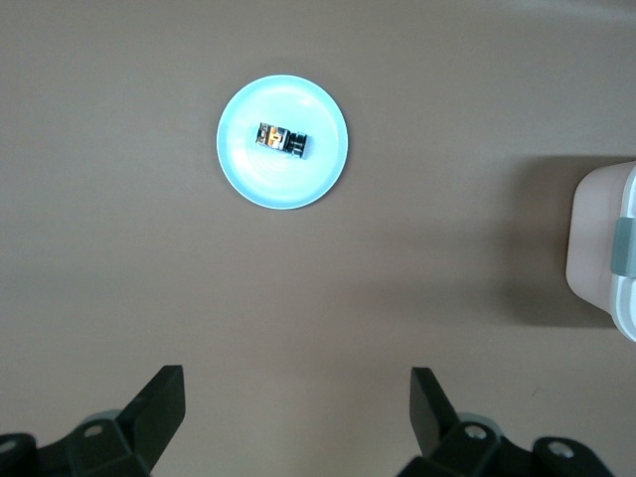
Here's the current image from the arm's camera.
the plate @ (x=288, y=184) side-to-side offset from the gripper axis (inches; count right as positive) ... -1.5
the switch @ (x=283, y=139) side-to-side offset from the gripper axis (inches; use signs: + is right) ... -1.6
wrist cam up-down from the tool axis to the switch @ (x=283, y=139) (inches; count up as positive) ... +6.7
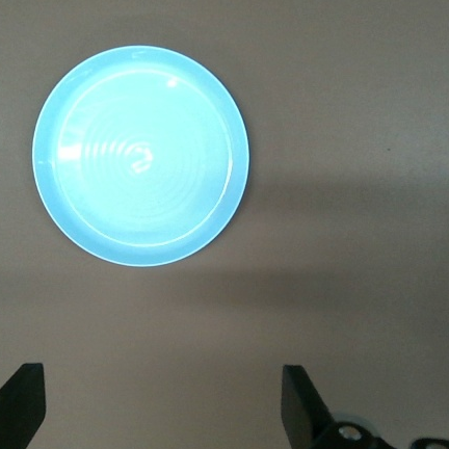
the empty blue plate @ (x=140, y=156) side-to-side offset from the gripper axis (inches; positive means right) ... -1.3
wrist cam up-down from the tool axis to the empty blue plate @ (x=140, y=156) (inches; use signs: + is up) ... +4.5
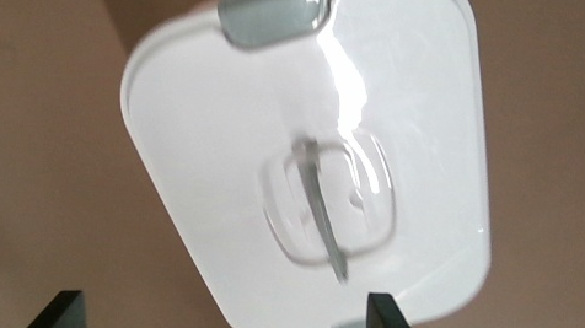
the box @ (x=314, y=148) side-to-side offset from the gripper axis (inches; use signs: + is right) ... +2.0
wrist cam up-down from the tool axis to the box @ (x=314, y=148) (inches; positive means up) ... +1.6
